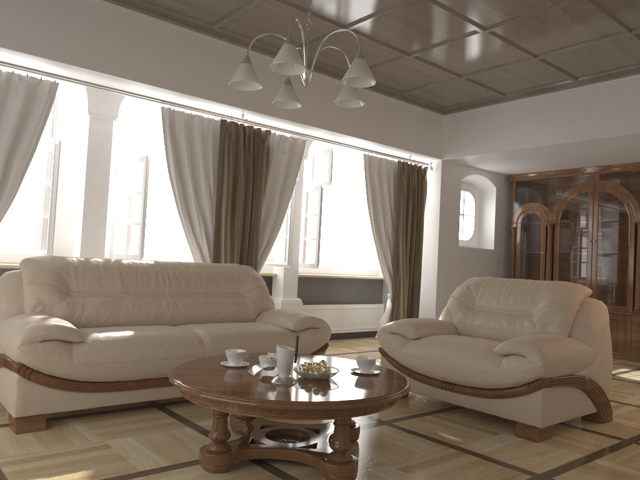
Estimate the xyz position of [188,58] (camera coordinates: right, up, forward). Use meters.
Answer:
(-1.11, 1.54, 4.69)

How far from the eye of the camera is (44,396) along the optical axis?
288cm

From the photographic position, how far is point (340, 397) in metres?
2.28

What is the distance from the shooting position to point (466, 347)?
3527mm

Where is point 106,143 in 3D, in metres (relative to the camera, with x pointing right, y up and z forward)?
(-1.84, 0.83, 4.78)

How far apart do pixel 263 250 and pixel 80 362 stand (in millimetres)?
2635

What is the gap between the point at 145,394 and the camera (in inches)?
127

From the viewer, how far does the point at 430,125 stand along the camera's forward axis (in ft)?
22.1

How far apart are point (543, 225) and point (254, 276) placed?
4.54 m

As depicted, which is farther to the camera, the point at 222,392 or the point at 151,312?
the point at 151,312

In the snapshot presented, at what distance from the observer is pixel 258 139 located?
527 cm

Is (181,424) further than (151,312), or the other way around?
(151,312)

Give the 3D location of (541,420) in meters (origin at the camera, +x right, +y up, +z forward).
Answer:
(1.24, -1.01, 3.10)

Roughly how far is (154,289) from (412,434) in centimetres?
198

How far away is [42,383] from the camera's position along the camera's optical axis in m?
2.86

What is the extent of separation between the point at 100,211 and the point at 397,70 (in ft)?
10.2

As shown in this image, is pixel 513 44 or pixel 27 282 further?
pixel 513 44

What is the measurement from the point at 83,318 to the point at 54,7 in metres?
2.28

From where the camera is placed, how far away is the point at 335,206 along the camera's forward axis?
7.10m

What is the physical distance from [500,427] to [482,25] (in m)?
3.05

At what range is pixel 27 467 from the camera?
2.38 metres

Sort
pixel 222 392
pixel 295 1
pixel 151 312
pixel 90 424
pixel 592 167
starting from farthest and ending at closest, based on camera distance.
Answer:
pixel 592 167
pixel 295 1
pixel 151 312
pixel 90 424
pixel 222 392

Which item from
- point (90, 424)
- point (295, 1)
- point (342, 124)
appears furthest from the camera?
point (342, 124)
